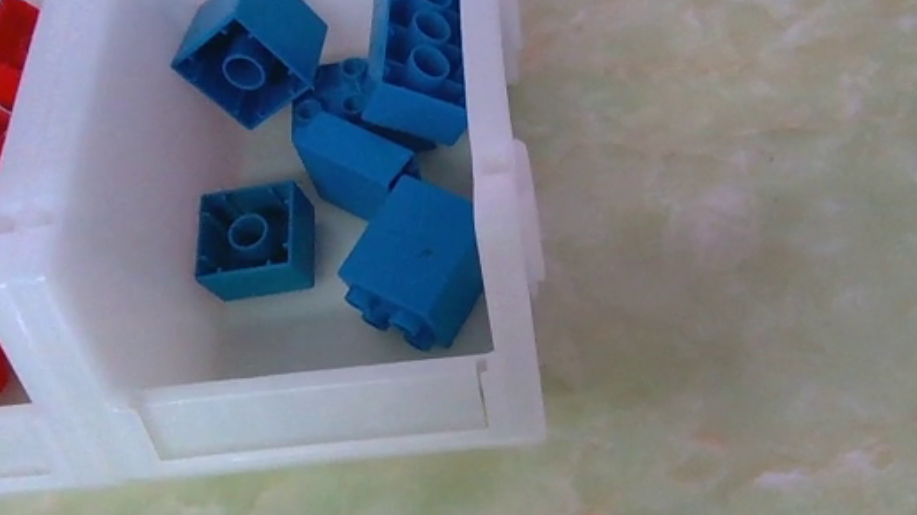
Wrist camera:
At a 30 mm opening, is the blue lego near (x=251, y=50) narrow enough for the gripper fingers?
no

Given the location of the blue lego near (x=251, y=50), what camera-frame translation (left/right, up/down, forward/back) would bring the red lego near (x=13, y=20) to it?
83 mm right, 12 mm down, 6 mm back

